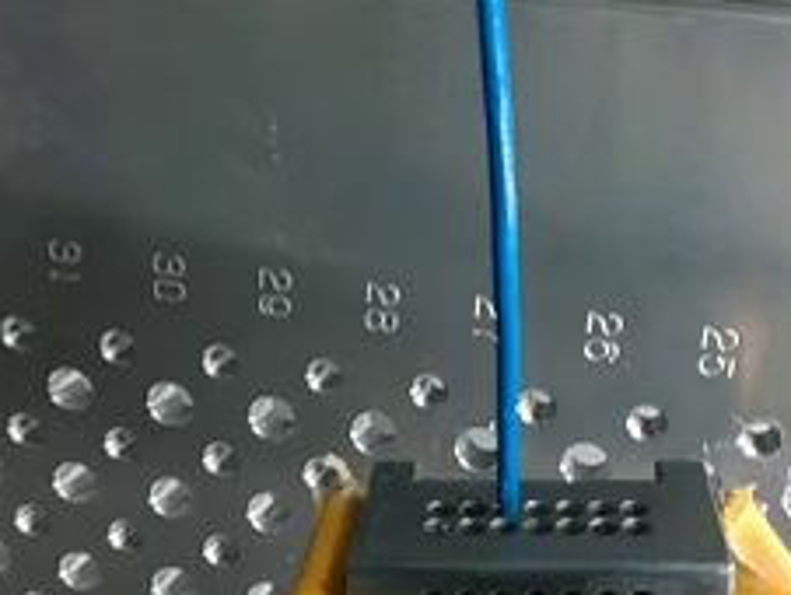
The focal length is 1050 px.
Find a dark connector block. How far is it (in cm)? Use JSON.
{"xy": [603, 568], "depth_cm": 10.7}
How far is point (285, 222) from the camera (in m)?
0.185
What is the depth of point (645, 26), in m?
0.166
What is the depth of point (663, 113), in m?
0.169
